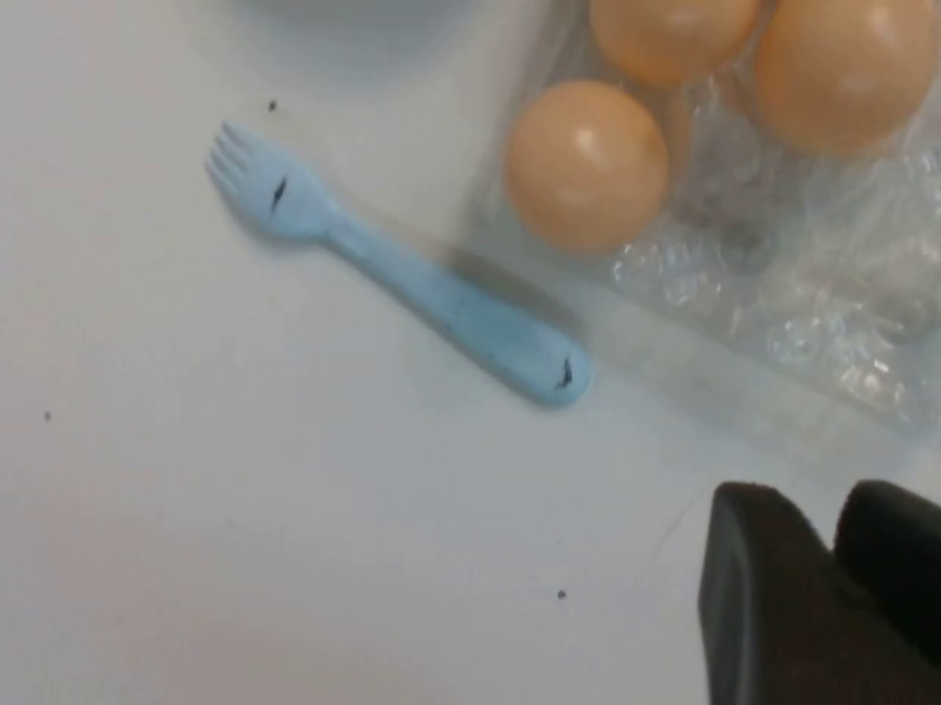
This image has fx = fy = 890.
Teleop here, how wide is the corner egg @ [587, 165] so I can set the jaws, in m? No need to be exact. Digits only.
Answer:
0.04
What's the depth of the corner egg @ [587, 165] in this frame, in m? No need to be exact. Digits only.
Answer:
0.23
